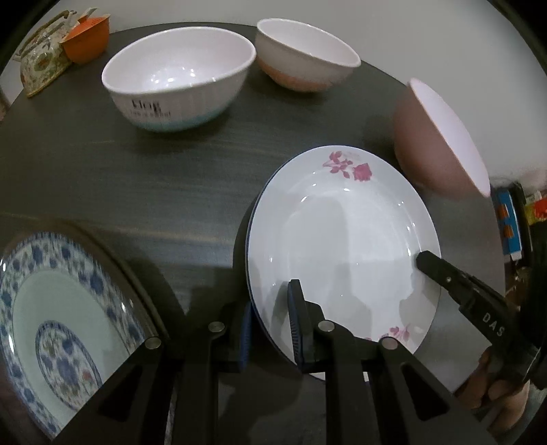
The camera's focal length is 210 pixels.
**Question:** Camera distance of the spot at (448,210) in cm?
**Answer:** 22.2 cm

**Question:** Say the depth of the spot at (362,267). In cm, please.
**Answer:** 14.8 cm

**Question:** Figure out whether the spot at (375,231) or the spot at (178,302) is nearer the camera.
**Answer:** the spot at (178,302)

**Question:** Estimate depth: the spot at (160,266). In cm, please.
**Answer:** 11.8 cm

